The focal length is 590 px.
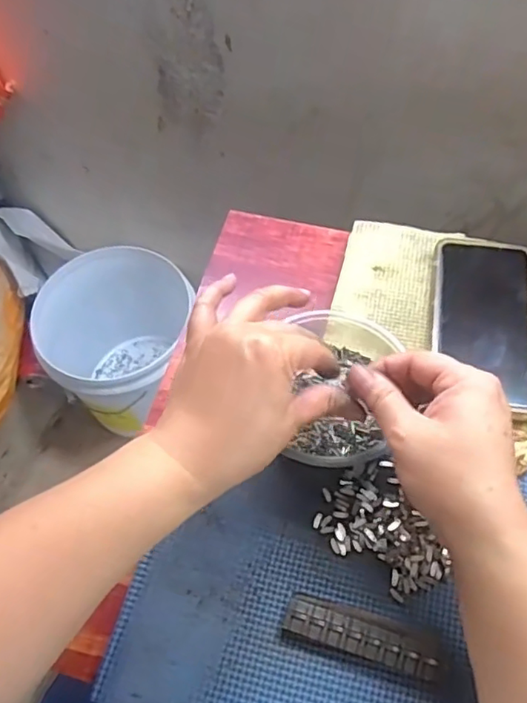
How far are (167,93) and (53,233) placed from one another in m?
0.467

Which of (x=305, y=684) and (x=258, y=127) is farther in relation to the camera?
(x=258, y=127)

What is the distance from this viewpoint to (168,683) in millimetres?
331

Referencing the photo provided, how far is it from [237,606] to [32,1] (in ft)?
2.470

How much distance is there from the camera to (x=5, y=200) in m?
1.146

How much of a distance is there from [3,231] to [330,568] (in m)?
0.872

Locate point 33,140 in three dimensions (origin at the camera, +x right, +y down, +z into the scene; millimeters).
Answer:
(-352, -317, 917)

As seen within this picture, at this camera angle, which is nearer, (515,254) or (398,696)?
(398,696)

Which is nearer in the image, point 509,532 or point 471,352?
point 509,532

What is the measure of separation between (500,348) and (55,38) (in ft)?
2.198

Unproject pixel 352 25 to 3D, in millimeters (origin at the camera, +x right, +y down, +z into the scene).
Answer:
(82, -301, 583)

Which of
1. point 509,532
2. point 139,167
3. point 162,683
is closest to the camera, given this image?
point 509,532

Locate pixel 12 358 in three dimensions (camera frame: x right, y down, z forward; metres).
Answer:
(-0.416, 0.015, 0.958)

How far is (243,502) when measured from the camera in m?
0.394

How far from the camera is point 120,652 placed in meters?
0.342

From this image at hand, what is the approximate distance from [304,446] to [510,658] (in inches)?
6.65

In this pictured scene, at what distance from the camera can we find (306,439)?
39.1cm

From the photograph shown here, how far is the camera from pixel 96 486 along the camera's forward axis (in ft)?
0.955

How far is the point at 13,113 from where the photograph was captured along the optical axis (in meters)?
0.884

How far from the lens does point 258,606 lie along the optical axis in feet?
1.164

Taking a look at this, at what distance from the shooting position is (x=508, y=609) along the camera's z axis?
273 millimetres

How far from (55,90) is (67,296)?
13.12 inches

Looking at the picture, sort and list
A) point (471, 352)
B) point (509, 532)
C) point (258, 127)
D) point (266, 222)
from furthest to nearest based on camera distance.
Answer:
point (258, 127)
point (266, 222)
point (471, 352)
point (509, 532)
